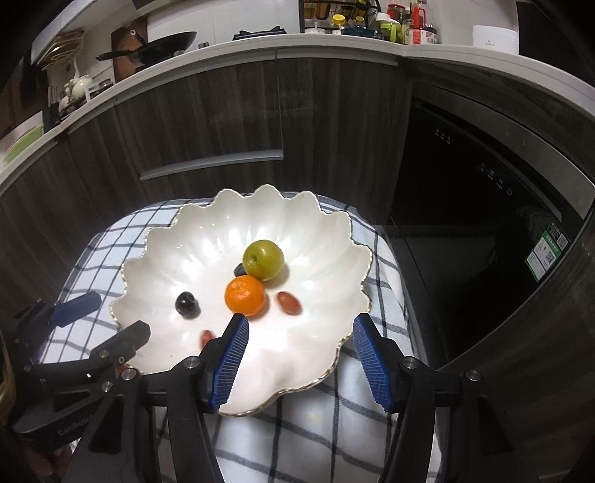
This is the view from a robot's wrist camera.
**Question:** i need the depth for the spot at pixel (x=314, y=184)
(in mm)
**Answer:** 798 mm

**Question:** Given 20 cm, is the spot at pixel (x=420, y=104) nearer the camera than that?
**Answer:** no

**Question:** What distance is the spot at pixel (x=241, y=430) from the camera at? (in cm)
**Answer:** 16.3 cm

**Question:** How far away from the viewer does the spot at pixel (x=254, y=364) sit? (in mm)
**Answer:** 203 mm

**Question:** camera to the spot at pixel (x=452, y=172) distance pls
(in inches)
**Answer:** 16.1 in

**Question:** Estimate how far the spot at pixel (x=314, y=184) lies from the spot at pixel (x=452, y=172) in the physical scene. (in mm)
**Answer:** 494 mm

